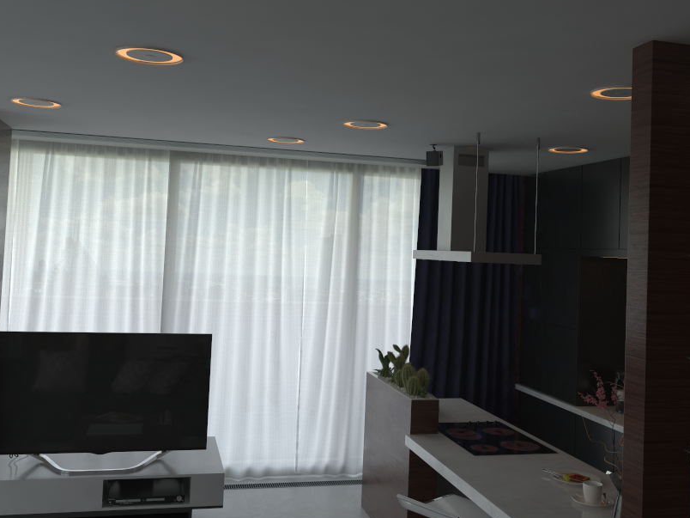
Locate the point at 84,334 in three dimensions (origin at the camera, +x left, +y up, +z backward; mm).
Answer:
(1536, -442, -4547)

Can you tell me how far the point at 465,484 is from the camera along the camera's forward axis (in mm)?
3666

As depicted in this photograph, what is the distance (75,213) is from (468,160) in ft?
9.71

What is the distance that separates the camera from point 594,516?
3245 millimetres

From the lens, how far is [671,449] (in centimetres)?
241

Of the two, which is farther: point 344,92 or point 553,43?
point 344,92

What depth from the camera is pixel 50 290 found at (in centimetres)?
577

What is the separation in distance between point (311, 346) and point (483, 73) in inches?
147

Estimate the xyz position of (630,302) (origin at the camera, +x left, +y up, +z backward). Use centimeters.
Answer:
(-93, -14, -246)

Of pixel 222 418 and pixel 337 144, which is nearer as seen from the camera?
pixel 337 144

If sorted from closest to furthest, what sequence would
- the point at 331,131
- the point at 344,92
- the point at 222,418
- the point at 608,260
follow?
the point at 344,92
the point at 331,131
the point at 608,260
the point at 222,418

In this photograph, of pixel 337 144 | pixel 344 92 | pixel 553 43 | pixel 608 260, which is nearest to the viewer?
pixel 553 43

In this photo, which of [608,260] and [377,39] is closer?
[377,39]

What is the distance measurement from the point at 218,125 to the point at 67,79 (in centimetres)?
124

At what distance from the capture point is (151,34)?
2595mm

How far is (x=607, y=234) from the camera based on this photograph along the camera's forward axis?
17.3 feet

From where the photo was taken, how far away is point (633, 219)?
2451 mm

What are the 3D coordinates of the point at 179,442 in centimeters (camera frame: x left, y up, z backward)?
(100, -111, -469)

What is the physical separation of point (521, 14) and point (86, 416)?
3.54 meters

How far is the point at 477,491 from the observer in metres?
3.53

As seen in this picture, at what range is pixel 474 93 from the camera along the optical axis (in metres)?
3.29

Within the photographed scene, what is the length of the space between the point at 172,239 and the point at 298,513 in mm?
2239

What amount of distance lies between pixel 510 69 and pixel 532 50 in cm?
28
